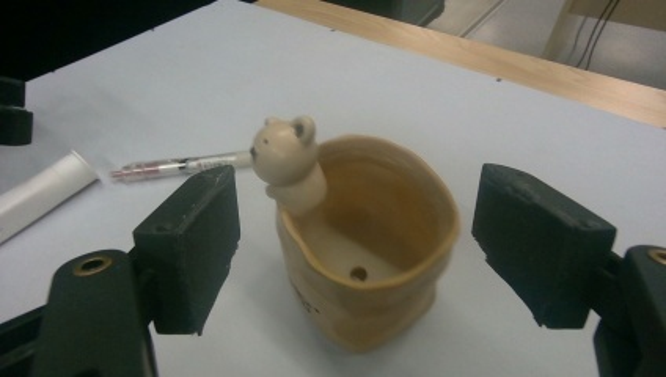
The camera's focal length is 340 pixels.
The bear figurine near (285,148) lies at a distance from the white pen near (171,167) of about 16.6 centimeters.
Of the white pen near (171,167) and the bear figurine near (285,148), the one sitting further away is the white pen.
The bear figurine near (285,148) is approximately 2.3 centimeters in width.
